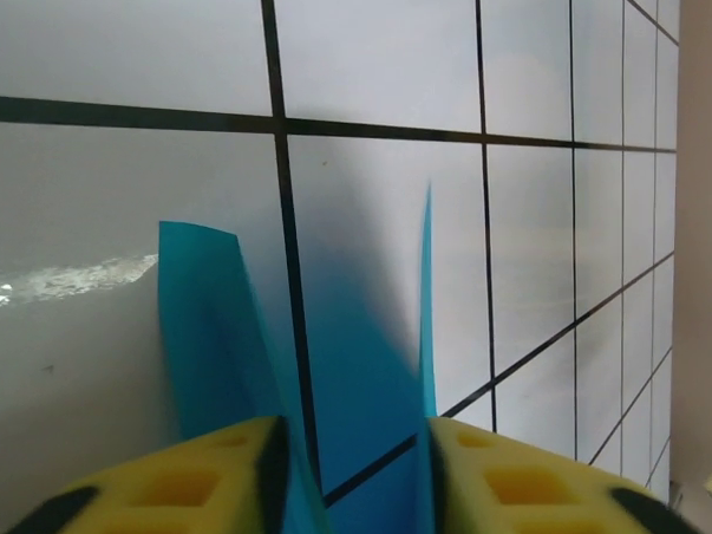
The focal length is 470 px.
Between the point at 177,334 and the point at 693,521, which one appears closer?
the point at 177,334

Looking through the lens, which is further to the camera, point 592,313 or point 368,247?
point 592,313

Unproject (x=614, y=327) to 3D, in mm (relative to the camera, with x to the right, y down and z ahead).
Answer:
(182, 43, 330)

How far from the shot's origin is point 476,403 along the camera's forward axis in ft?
0.615

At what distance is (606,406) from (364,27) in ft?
1.000

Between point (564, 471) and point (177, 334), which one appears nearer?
point (564, 471)

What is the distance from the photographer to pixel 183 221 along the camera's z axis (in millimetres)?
94

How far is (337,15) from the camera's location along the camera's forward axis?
0.123 m

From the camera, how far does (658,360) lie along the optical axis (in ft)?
1.462

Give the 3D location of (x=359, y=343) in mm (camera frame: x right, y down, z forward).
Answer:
(1, 22, 135)

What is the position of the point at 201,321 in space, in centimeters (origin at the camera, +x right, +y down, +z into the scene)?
(-3.3, 1.2, 9.8)

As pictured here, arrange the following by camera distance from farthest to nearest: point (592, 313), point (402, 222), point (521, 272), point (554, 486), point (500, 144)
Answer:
1. point (592, 313)
2. point (521, 272)
3. point (500, 144)
4. point (402, 222)
5. point (554, 486)

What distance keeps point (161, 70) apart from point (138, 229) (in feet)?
0.103

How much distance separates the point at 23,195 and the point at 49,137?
0.42 inches

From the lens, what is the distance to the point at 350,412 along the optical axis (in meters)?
0.133

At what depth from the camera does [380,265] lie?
0.460 ft

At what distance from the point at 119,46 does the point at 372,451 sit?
0.122 m

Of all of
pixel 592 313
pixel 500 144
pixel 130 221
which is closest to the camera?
pixel 130 221

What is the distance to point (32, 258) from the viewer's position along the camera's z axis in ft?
0.247

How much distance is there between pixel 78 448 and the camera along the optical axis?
81mm

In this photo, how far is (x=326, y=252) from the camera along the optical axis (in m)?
0.124

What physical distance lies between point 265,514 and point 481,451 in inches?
1.38

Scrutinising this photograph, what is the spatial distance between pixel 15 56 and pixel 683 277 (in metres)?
0.624
